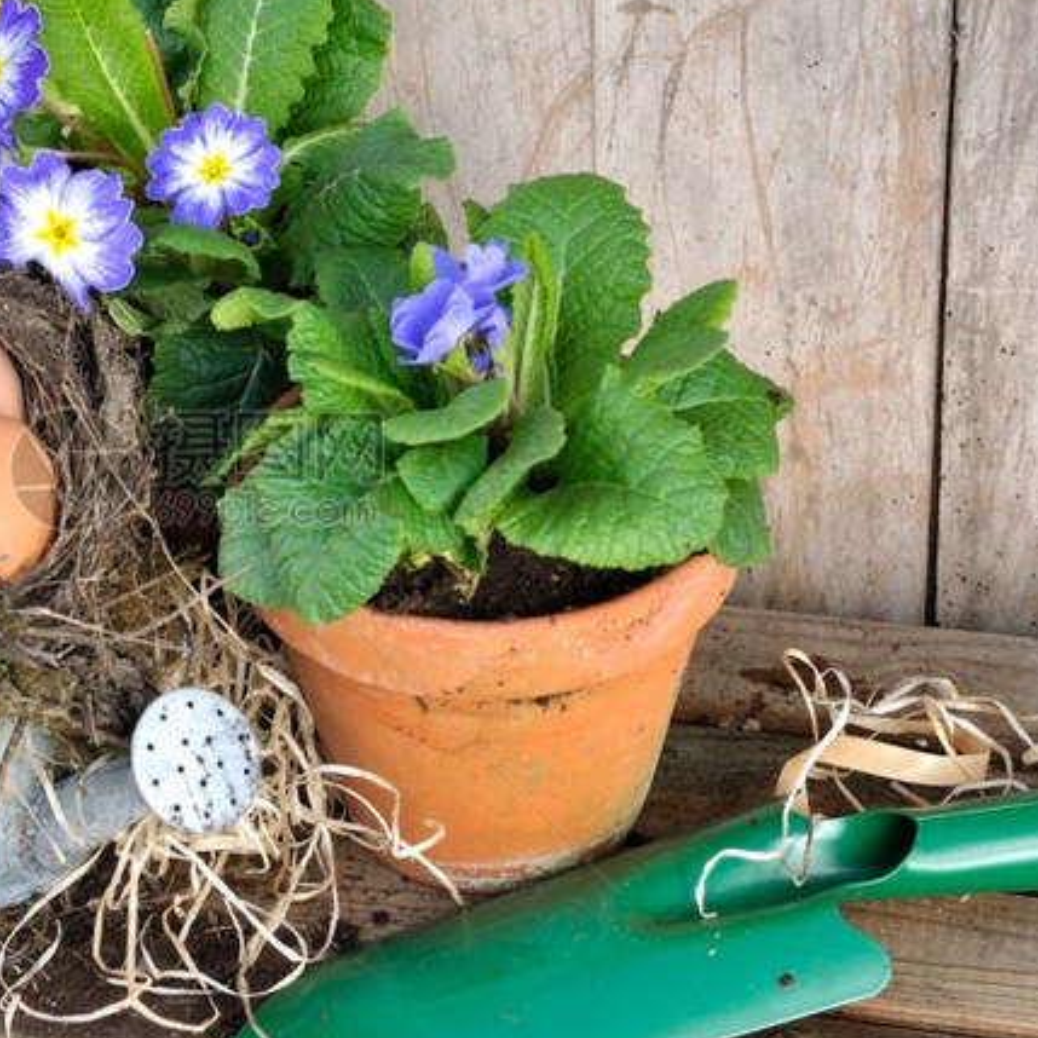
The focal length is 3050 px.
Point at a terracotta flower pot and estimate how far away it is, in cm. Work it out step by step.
Position in the image: (506, 717)
Opposite edges: (323, 746), (681, 683)
Apparent span = √((681 - 323)² + (746 - 683)²) = 364 px
True span ≈ 11.0 cm
Distance = focal length · true span / apparent span = 3050 · 11.0 / 364 = 92.2 cm
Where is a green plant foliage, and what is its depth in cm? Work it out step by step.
Position in the image: (506, 424)
Opposite edges: (226, 502), (739, 361)
Apparent span = √((739 - 226)² + (502 - 361)²) = 532 px
True span ≈ 15.6 cm
Distance = focal length · true span / apparent span = 3050 · 15.6 / 532 = 89.4 cm
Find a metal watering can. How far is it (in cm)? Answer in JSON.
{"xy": [6, 804], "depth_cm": 94.0}
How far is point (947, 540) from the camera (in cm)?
107.6
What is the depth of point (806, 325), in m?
1.048
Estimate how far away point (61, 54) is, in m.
0.973
